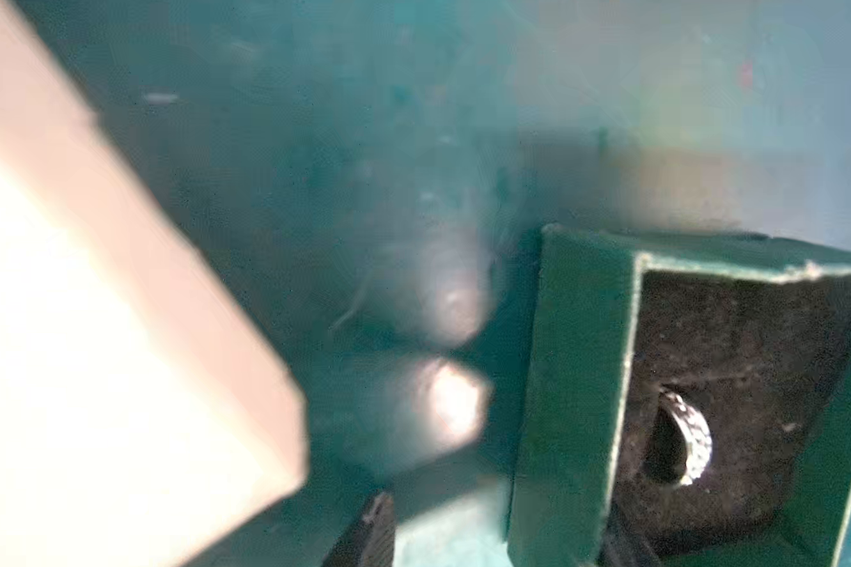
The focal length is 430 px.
Input: How far must the arm move sideways so the gripper is aligned with the green box at (593, 269) (mm)? Leave out the unit. Positive means right.
Output: +19
Input: As viewed from the wrist camera, by how much is the green box at (593, 269) above or below the gripper's line (mm)? Leave out the unit. Count up as positive.
Output: +47
Input: How far forward along the gripper's axis does the green box at (593, 269) sit relative to the gripper's fingertips (mm)? Leave out the unit.
Output: 9
